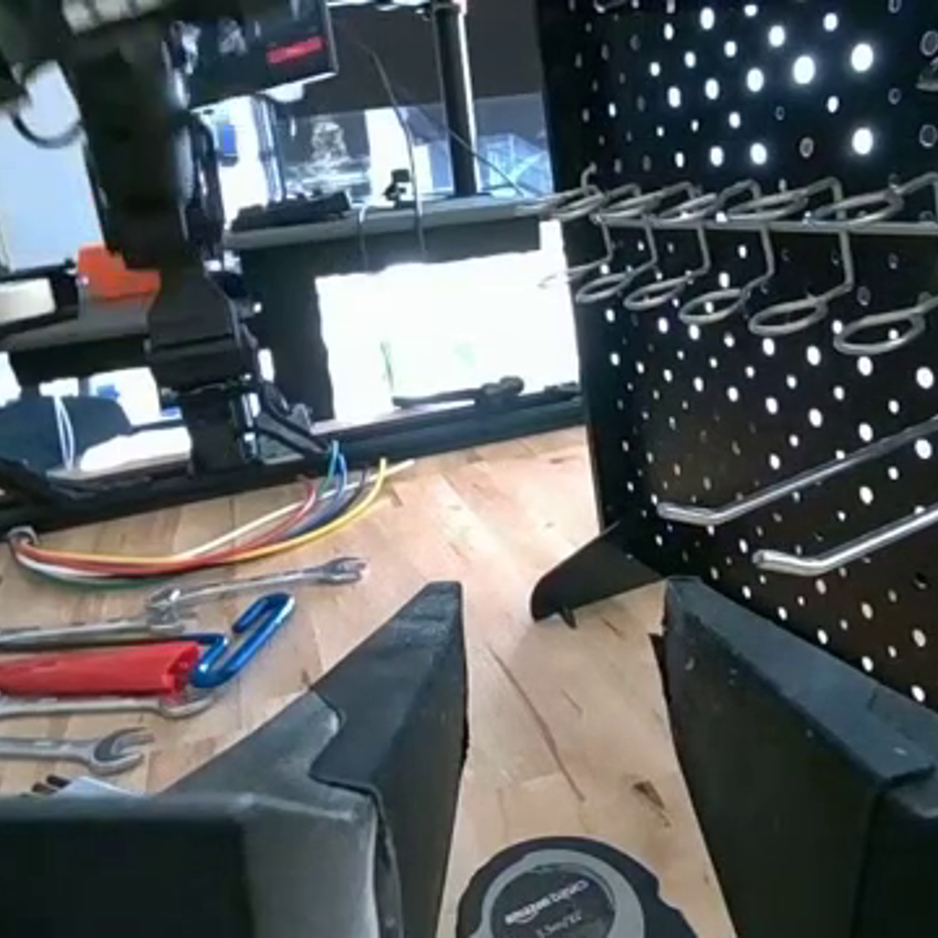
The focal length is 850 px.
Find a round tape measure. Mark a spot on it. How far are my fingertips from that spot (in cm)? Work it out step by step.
Where the fingertips would meet: pixel (571, 618), depth ≈ 10.9 cm
Round tape measure: pixel (553, 897), depth ≈ 25.4 cm
Forward = object depth − fingertip depth = 25.4 − 10.9 = 14.5 cm
Right of the fingertips ≈ 0.9 cm
Down from the fingertips ≈ 10.9 cm
Distance = √(forward² + right² + down²) = √(14.5² + 0.9² + 10.9²) = 18.2 cm
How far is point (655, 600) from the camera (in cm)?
47.7
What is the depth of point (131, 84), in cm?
43.5
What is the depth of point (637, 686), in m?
0.404
